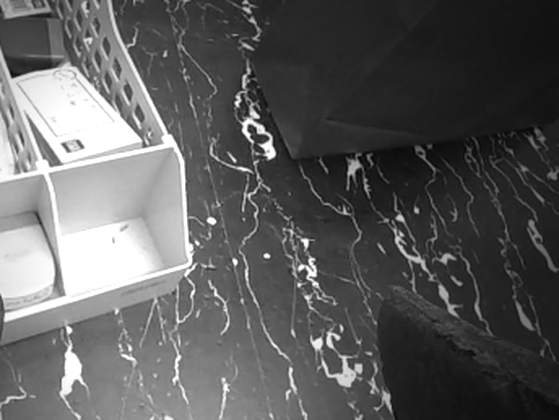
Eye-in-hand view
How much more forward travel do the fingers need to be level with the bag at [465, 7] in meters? 0.262 metres
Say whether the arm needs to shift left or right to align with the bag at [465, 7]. right
